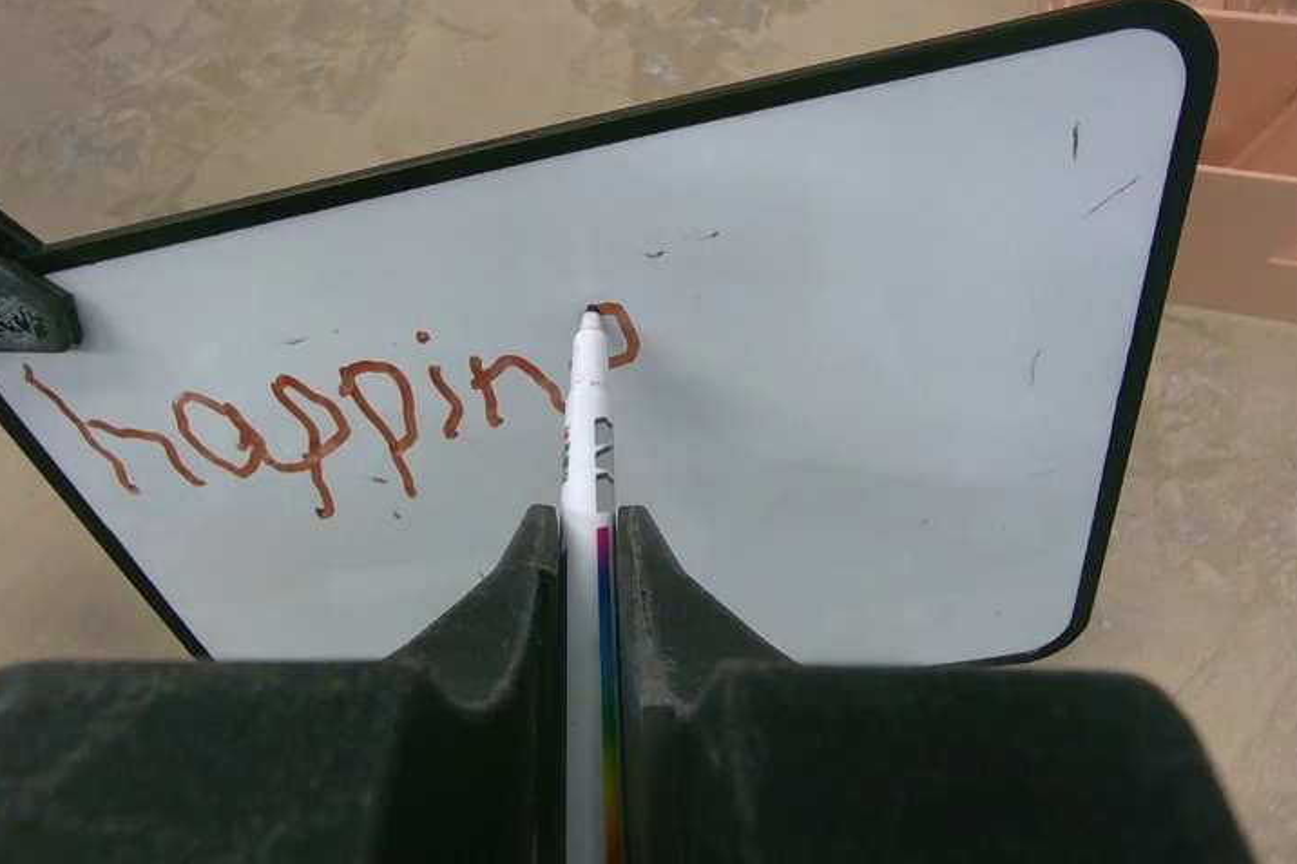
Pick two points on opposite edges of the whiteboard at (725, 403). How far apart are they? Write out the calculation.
Physical span ≈ 29.8 cm
Edge pixels: (107, 538), (1158, 310)
Apparent span = √((1158 − 107)² + (538 − 310)²) = 1075 px
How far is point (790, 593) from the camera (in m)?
0.253
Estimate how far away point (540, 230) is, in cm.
18.0
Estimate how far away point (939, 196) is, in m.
0.176
